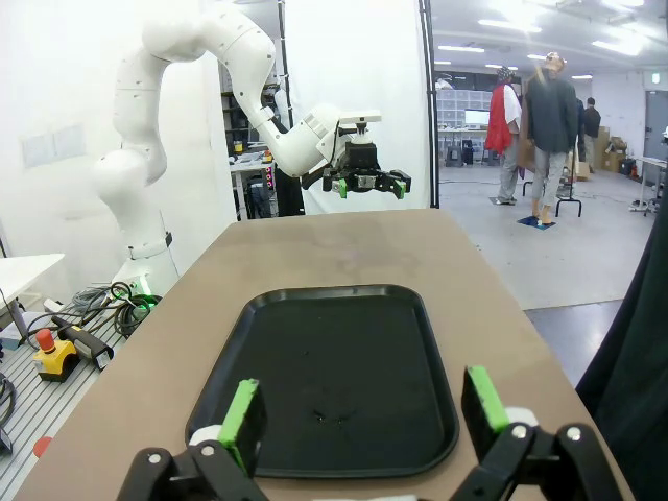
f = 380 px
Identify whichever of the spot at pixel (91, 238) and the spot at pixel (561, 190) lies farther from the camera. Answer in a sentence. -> The spot at pixel (561, 190) is more distant.
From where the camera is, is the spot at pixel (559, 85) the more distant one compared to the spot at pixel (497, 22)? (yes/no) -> No
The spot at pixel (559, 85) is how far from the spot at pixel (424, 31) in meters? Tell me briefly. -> About 1.93 meters.
